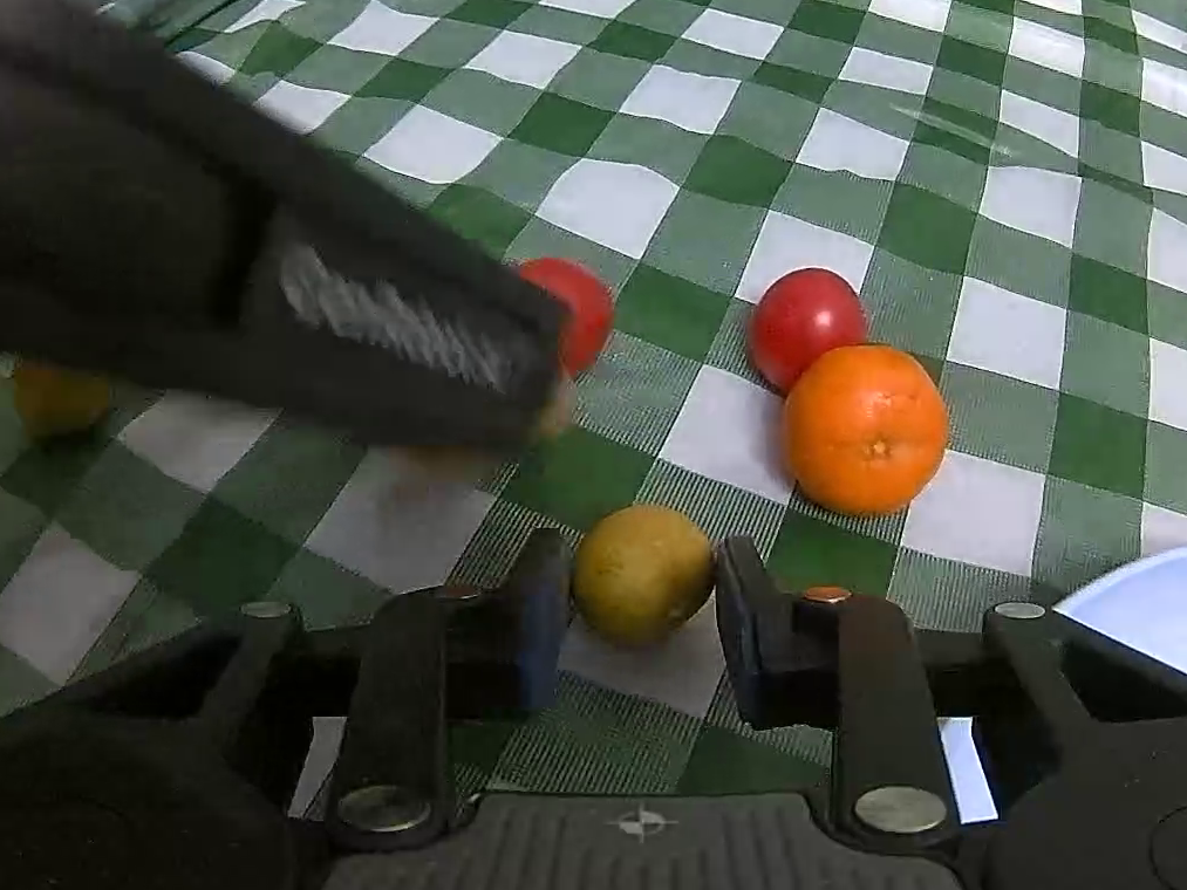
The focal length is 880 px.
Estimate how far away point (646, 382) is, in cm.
22.1
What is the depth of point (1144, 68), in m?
0.33
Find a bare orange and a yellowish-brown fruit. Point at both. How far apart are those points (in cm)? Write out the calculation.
Bare orange: pixel (863, 423), depth ≈ 18.5 cm
Yellowish-brown fruit: pixel (641, 566), depth ≈ 13.6 cm
Gap across the image ≈ 5.1 cm
Depth gap = 18.5 - 13.6 = 4.9 cm
Straight-line distance = √(gap across the image² + depth gap²) = √(5.1² + 4.9²) = 7.1 cm
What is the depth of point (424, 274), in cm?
7.5
